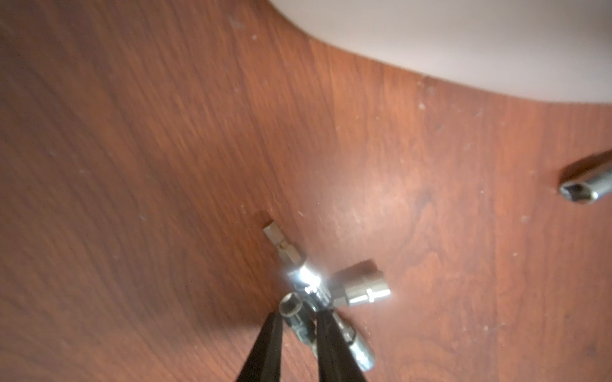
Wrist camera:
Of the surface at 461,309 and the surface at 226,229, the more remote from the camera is the surface at 461,309.
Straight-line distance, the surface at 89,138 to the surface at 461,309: 0.173 m.
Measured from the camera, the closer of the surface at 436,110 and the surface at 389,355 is the surface at 436,110.
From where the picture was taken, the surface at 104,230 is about 0.077 m away.
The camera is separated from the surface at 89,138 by 0.068 m.
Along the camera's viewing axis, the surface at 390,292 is 0.102 m out.
